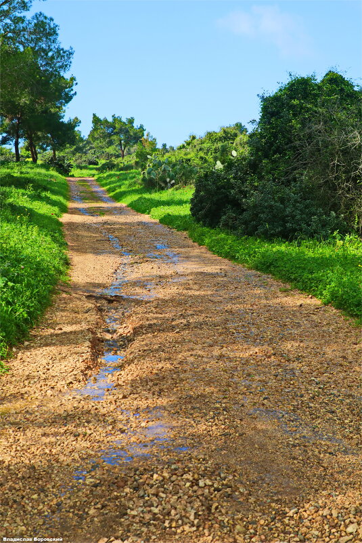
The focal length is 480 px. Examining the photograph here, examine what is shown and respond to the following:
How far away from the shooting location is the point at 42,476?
3.29 meters

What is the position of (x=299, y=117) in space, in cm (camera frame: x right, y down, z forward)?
(359, -465, 1440)

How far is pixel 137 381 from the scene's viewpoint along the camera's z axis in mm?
4805

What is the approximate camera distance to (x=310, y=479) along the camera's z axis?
10.7 ft

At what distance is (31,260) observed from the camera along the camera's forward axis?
28.8 feet

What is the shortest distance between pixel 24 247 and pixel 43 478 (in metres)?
7.21

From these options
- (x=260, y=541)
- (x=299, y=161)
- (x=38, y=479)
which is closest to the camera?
(x=260, y=541)

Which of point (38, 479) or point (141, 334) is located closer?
point (38, 479)

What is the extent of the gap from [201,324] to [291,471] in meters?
3.29

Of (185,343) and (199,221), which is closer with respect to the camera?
(185,343)

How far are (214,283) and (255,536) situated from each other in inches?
250

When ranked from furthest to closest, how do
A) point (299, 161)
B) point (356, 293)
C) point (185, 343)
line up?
1. point (299, 161)
2. point (356, 293)
3. point (185, 343)

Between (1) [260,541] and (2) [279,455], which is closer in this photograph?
(1) [260,541]

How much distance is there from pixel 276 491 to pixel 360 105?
13.3 metres

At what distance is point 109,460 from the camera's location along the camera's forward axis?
11.3 feet

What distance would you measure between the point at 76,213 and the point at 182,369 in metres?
17.2

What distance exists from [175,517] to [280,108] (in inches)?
562

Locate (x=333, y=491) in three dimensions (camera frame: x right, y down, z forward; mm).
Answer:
(1010, 1459, 3154)

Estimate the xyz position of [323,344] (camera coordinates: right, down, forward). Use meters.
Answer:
(1.78, 0.91, 5.95)

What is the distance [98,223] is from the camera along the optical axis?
17.8 meters

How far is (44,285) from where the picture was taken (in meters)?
7.82

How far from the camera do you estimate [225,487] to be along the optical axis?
315 centimetres

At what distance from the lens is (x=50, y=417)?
413 centimetres
